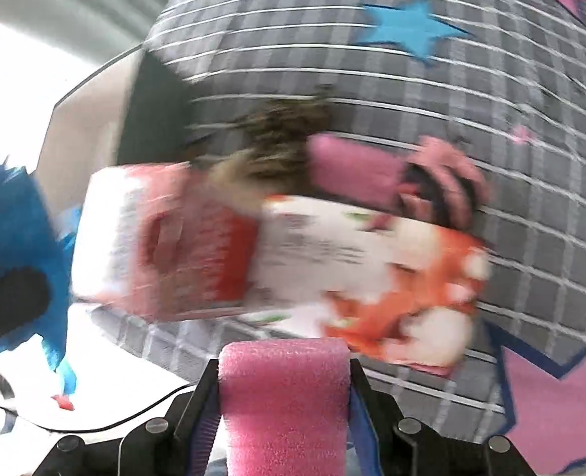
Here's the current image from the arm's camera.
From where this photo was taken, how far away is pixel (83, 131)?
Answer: approx. 14.6 in
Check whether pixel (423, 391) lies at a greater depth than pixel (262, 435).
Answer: yes
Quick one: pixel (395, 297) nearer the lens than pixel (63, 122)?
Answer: yes
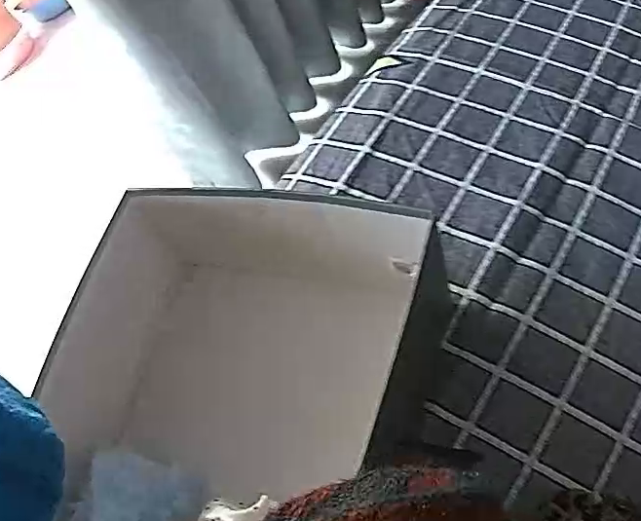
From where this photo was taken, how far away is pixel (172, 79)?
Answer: approx. 37.1 in
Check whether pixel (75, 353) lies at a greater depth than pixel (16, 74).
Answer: no
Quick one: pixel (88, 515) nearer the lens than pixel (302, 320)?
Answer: yes
